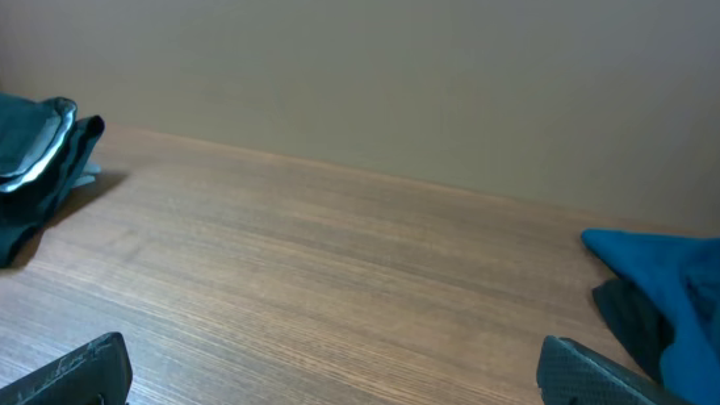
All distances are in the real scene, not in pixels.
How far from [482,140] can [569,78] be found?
126 mm

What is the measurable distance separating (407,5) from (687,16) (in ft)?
0.985

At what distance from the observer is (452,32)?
535 millimetres

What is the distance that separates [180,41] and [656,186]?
0.709 meters

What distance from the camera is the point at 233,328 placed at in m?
0.353

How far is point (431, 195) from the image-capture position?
603 millimetres

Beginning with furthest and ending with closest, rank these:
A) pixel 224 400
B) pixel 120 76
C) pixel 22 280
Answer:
pixel 120 76 → pixel 22 280 → pixel 224 400

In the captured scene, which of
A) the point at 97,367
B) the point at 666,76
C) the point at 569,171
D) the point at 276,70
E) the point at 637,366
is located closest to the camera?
the point at 97,367

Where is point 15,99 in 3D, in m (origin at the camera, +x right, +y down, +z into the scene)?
(-0.448, -0.134, 0.530)

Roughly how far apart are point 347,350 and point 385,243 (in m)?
0.164

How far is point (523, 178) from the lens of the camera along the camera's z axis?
0.589 meters

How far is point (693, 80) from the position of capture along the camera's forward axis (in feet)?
1.574

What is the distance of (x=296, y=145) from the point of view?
683 millimetres

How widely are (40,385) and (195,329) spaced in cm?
30.5

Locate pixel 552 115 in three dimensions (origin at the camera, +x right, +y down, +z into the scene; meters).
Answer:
(0.241, -0.110, 0.542)

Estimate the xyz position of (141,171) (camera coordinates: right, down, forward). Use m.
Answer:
(-0.321, -0.045, 0.611)

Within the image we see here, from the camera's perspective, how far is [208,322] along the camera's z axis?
357mm

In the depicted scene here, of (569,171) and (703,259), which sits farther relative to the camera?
(569,171)

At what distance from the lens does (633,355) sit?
0.354 meters

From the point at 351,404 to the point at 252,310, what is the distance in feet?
0.410

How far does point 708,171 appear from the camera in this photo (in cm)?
51.5

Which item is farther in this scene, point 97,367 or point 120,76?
point 120,76
